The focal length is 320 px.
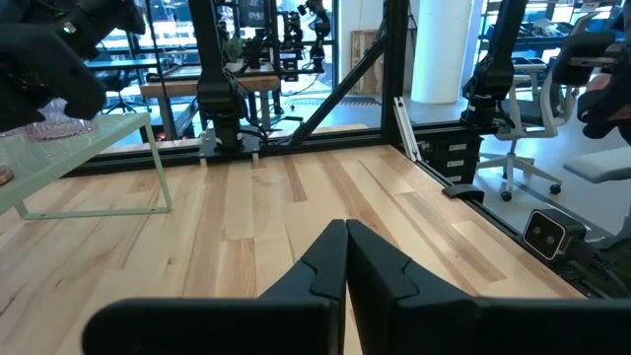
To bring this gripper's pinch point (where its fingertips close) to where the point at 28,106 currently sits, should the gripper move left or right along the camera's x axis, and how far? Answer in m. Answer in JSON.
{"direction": "left", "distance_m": 0.205}

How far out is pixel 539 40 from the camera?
447.2 centimetres

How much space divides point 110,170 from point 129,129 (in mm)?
340

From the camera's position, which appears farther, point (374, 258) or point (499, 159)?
point (499, 159)

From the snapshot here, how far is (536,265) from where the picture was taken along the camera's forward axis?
1.182 feet

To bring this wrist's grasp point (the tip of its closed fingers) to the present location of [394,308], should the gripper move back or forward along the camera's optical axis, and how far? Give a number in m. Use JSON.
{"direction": "back", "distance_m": 0.051}

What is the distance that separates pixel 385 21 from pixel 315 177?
35.3 centimetres

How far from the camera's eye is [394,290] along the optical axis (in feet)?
0.200

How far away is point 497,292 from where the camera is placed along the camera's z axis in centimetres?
32.7

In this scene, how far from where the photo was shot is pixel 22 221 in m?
0.493

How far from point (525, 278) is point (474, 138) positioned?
0.518 metres

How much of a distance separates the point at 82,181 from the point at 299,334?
0.750 metres

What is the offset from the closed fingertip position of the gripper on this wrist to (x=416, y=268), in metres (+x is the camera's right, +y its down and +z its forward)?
(0.012, 0.000, -0.039)

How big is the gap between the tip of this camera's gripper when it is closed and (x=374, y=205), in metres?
0.401

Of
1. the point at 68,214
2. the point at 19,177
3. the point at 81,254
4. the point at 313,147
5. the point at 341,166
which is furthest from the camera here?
the point at 313,147

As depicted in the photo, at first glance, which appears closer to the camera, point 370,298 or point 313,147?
point 370,298

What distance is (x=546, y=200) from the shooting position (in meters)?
2.158

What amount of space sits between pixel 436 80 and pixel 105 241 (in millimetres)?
4579

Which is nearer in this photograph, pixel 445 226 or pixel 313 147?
pixel 445 226

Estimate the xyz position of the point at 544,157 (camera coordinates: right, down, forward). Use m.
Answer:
(2.027, -0.206, 2.824)

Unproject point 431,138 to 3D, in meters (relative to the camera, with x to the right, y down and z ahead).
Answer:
(0.273, -0.101, 0.768)

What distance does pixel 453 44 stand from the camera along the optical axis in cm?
411.9

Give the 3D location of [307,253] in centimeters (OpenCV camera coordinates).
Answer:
(-0.3, 1.8, 7.9)

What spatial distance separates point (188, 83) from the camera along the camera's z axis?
1.805 meters

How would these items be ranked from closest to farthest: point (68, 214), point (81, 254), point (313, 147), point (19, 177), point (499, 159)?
1. point (19, 177)
2. point (81, 254)
3. point (68, 214)
4. point (313, 147)
5. point (499, 159)

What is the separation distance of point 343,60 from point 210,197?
5163mm

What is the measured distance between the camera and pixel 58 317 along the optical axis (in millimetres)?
319
